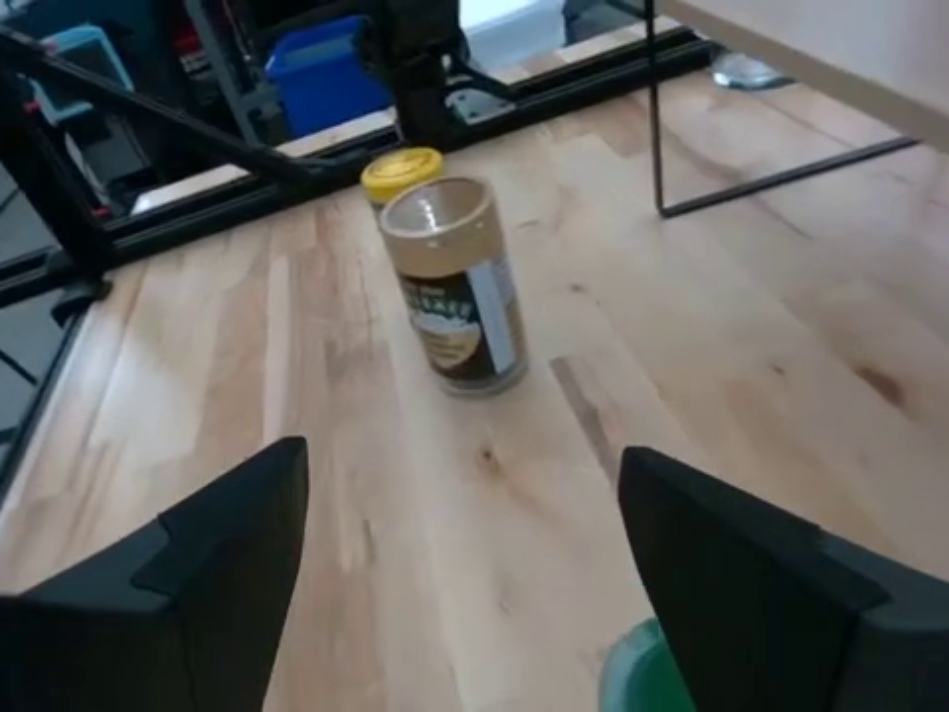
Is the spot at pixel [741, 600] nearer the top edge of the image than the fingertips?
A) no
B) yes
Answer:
A) no
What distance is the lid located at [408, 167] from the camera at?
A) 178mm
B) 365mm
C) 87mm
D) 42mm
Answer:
B) 365mm
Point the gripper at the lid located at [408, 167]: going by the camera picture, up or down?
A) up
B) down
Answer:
A) up
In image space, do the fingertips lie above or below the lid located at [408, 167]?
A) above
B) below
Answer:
B) below
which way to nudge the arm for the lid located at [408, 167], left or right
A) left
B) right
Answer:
A) left
